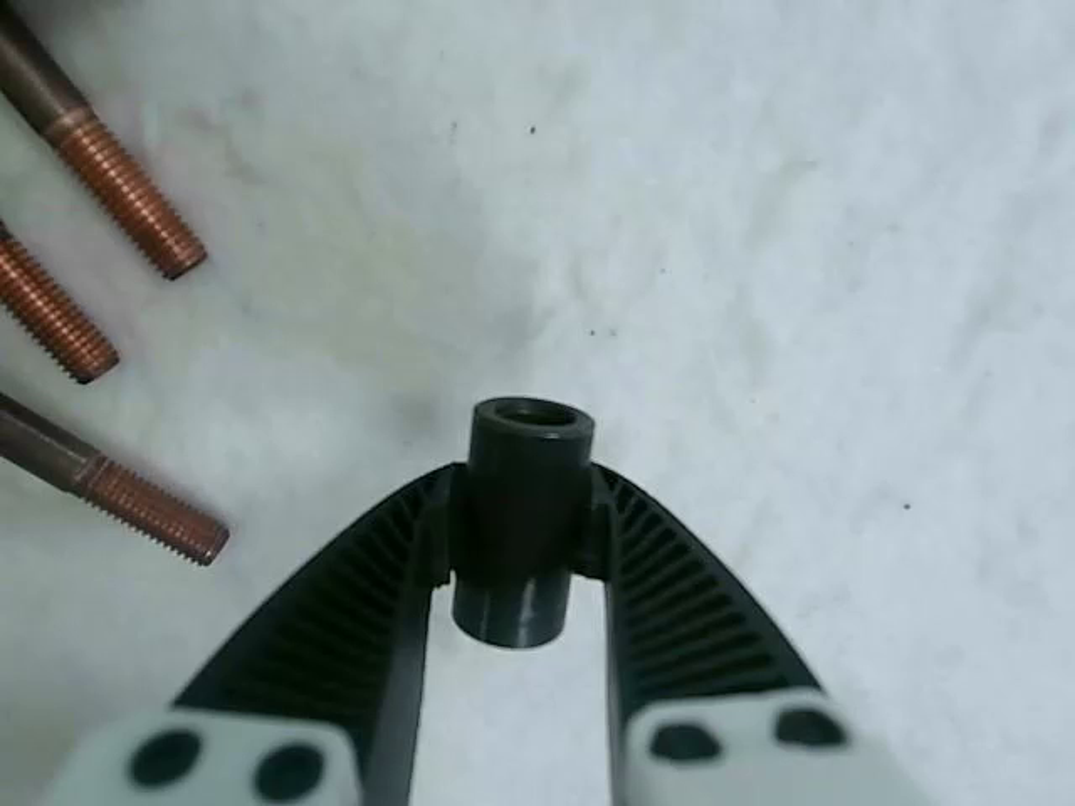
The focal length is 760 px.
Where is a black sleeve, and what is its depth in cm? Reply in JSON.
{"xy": [524, 512], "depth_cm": 12.0}
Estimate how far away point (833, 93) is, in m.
0.138
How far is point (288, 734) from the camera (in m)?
0.075
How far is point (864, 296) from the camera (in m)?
0.148
